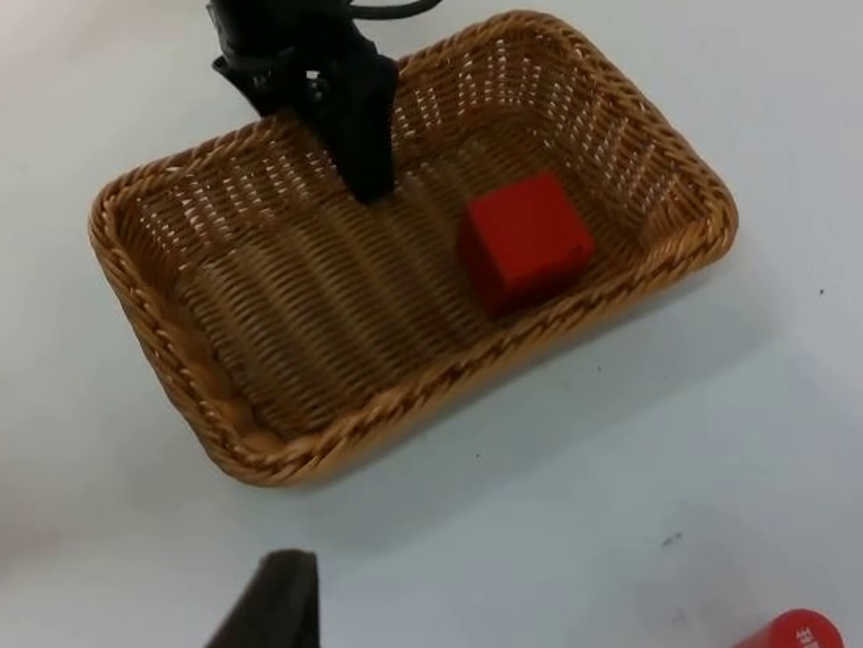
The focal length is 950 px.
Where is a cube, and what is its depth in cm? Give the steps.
Pixel: (524, 243)
Opposite edges: (466, 272), (578, 216)
Size in the image = sqrt((578 - 466)^2 + (272 - 216)^2) = 125 px
True size: about 6.7 cm
Distance from the camera = focal length * true size / size in the image = 950 * 6.7 / 125 = 50.9 cm
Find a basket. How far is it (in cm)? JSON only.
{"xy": [250, 441], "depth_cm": 44.6}
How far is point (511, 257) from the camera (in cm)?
47.4
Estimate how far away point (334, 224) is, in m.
0.551
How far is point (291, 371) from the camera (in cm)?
50.3
